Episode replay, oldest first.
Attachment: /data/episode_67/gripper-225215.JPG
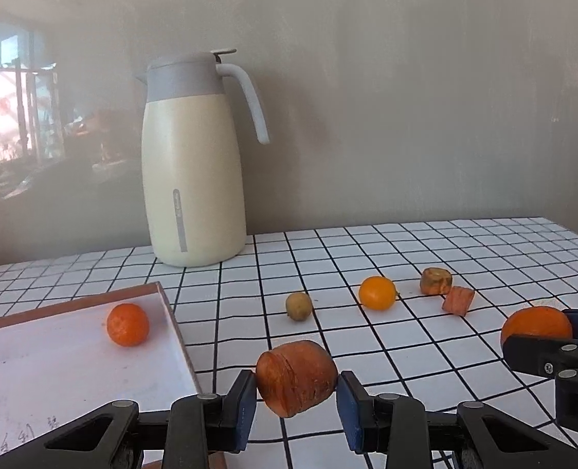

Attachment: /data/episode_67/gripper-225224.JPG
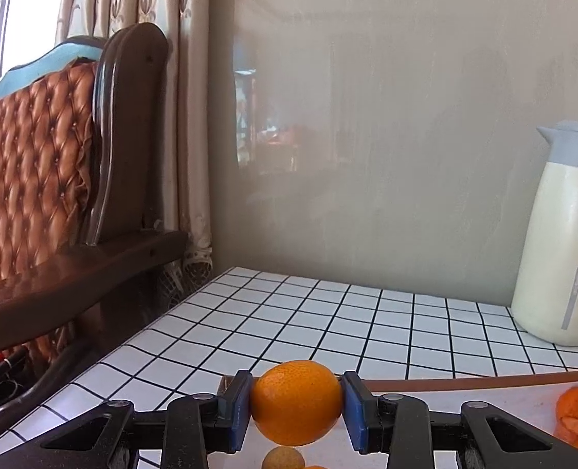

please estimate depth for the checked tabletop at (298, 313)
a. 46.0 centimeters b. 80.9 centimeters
a. 46.0 centimeters
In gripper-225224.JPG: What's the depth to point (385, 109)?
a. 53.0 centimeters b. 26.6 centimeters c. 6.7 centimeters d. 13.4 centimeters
a. 53.0 centimeters
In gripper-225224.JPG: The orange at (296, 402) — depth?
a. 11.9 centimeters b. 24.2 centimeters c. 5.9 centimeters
a. 11.9 centimeters
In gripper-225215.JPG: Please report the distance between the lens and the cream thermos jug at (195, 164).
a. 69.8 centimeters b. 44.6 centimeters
b. 44.6 centimeters
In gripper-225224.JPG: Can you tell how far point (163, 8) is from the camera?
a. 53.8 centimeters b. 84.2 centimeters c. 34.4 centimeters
a. 53.8 centimeters
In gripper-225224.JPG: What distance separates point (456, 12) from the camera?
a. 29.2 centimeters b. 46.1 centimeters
b. 46.1 centimeters
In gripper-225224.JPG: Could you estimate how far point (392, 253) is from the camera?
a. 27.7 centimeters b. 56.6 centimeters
b. 56.6 centimeters
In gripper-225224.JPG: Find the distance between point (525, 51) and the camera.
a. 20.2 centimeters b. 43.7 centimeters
b. 43.7 centimeters
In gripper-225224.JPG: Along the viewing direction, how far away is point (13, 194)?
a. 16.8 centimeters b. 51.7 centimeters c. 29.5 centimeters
b. 51.7 centimeters
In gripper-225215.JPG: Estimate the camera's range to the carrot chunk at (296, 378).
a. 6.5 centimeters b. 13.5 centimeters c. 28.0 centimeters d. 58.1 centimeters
b. 13.5 centimeters
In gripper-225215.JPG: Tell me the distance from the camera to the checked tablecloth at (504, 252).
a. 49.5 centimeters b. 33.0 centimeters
a. 49.5 centimeters
